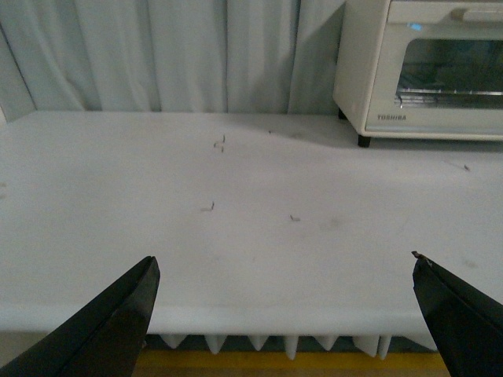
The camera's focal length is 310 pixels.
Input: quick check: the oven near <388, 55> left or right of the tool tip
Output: Right
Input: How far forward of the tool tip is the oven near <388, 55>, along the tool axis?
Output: 39.7 cm
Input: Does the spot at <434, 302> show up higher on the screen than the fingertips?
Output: No
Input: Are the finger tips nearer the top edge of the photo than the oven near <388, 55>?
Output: No
